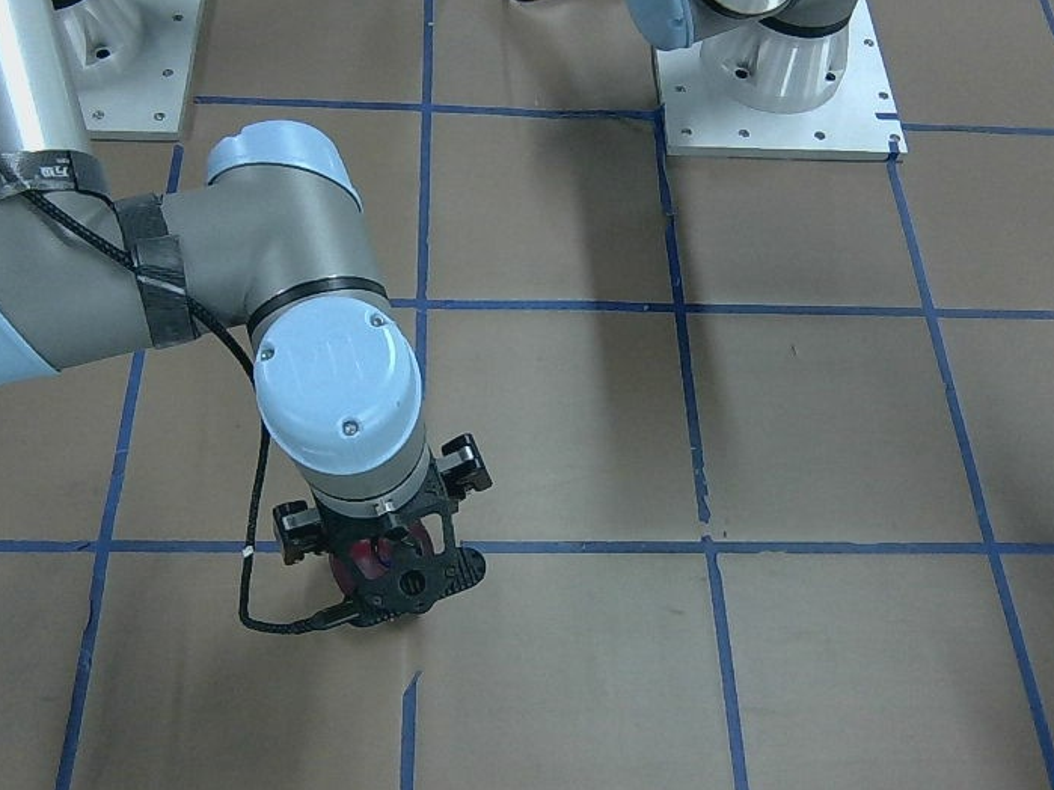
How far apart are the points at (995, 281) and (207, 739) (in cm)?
81.8
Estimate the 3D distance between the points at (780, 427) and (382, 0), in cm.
64.4
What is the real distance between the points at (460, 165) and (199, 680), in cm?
54.8
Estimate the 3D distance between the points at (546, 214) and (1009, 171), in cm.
48.8
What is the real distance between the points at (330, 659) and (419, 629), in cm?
7.1
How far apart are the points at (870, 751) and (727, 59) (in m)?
0.685
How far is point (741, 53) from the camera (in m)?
1.070
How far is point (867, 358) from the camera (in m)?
0.968
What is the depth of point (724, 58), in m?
1.093
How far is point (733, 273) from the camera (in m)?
1.002
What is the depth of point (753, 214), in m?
1.041
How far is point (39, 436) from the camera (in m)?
0.888
